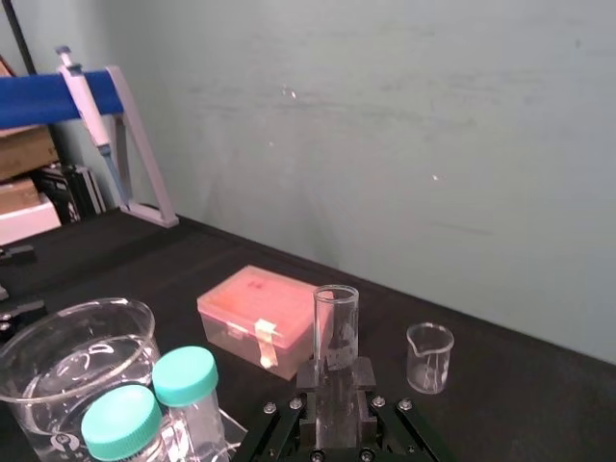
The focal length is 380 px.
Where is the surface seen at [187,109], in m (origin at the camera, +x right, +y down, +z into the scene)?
(-0.348, -0.358, 1.055)

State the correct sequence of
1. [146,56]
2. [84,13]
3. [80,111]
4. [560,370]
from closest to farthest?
1. [560,370]
2. [80,111]
3. [146,56]
4. [84,13]

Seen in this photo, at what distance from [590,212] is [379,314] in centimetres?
37.8

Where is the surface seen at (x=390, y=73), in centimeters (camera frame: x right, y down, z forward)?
(13.8, -28.8, 66.4)

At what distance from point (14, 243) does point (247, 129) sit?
0.538m

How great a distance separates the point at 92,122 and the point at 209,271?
295 millimetres

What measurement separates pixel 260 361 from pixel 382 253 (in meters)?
0.516

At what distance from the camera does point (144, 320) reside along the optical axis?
0.881 ft

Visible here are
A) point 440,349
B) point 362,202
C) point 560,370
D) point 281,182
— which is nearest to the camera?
point 440,349

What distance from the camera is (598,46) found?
0.485m

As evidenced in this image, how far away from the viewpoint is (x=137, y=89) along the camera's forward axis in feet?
3.823

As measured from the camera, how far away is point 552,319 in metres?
0.655

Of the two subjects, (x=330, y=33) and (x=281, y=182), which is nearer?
(x=330, y=33)

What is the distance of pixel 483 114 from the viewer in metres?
0.598

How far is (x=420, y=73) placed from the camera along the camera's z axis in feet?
2.078

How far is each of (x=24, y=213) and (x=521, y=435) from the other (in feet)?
5.727

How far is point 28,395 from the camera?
22.9 centimetres

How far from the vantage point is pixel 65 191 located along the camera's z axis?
59.76 inches

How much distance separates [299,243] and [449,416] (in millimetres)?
706

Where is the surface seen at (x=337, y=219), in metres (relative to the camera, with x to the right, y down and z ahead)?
(0.059, -0.040, 0.878)

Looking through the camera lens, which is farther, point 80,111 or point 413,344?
point 80,111

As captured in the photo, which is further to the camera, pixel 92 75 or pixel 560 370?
pixel 92 75

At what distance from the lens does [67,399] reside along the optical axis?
20.8cm
